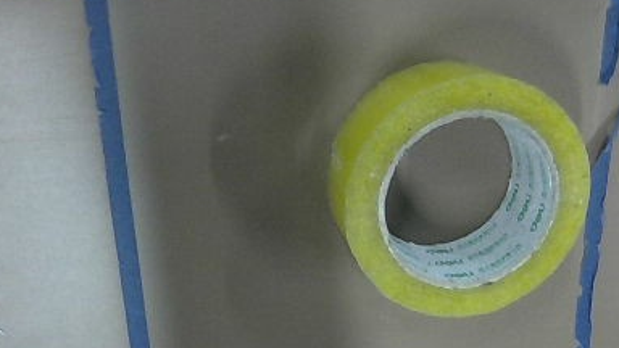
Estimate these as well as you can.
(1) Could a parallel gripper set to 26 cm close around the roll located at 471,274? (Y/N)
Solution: Y
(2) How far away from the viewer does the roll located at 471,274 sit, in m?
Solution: 0.350 m
